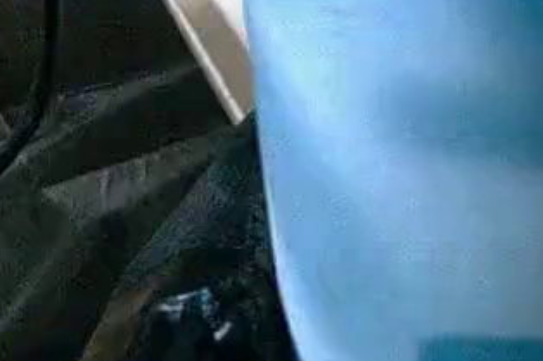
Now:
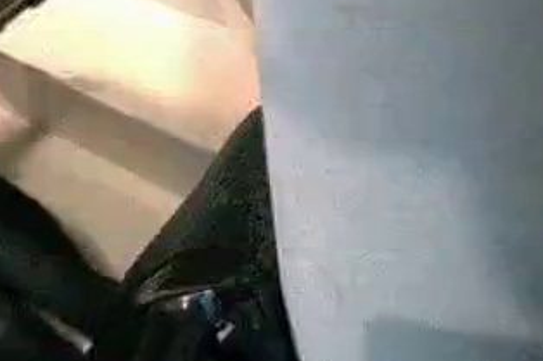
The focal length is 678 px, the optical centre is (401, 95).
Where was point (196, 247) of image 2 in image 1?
on the gripper
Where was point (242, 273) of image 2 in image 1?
on the gripper
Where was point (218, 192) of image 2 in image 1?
on the gripper
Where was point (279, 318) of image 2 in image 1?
on the gripper
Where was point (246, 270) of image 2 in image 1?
on the gripper
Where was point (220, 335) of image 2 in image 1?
on the gripper
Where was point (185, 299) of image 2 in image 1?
on the gripper
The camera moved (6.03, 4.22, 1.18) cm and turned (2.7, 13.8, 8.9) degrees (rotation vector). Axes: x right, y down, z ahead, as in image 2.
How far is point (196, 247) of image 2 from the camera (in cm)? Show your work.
Same point in image 1: it moves with the camera, so can't triangulate
Estimated depth: about 7.5 cm
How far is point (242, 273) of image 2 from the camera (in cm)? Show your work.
Same point in image 1: it moves with the camera, so can't triangulate
Estimated depth: about 7.1 cm
